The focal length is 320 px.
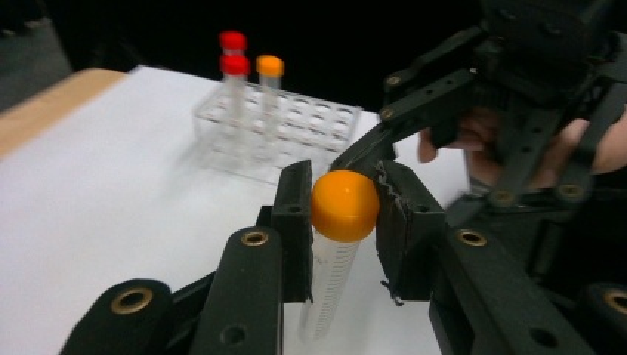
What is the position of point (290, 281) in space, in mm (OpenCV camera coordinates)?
(-6, 25, 78)

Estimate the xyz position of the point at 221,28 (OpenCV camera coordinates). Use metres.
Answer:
(-0.304, -0.490, 1.049)

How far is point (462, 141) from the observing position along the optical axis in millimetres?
200

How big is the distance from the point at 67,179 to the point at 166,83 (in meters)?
0.212

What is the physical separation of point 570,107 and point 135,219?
0.326 meters

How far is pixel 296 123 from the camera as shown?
0.328 m

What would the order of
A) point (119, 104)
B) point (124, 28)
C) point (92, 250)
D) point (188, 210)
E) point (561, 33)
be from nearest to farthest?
point (561, 33) < point (92, 250) < point (188, 210) < point (119, 104) < point (124, 28)

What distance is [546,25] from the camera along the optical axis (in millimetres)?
131

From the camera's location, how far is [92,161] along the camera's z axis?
1.135 ft

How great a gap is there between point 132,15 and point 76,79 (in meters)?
0.889

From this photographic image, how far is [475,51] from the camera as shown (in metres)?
0.164

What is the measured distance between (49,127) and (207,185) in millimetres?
219

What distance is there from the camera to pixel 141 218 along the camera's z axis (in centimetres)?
30.0

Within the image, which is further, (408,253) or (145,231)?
(145,231)

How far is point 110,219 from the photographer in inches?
11.59

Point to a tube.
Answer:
[331, 272]

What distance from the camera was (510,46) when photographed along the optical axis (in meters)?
0.155

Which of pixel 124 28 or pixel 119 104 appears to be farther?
pixel 124 28
